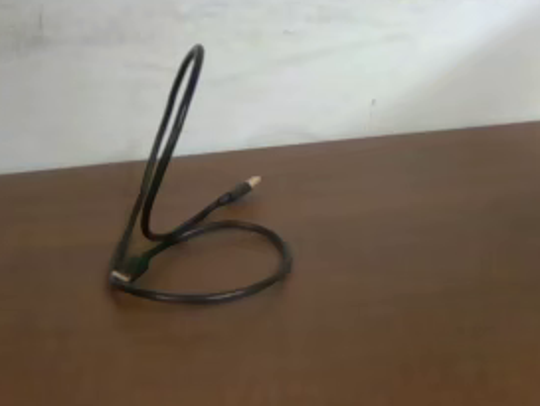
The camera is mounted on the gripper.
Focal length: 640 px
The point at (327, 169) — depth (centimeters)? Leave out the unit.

57.4

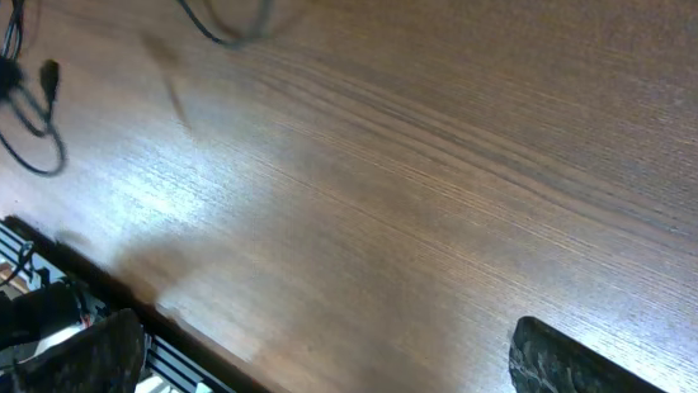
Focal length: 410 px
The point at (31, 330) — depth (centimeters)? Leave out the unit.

45.4

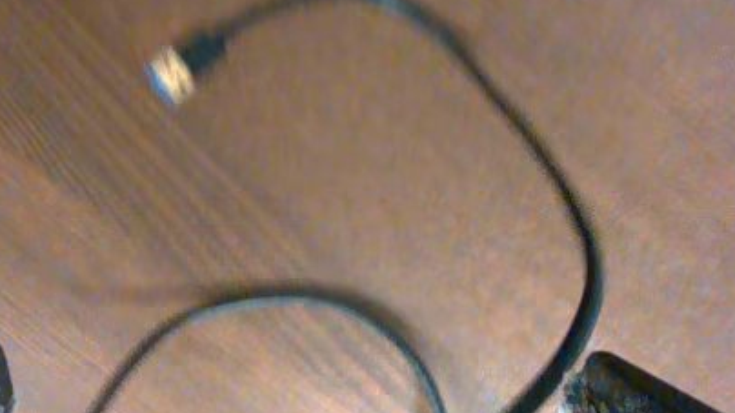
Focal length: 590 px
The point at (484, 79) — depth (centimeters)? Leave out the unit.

28.5

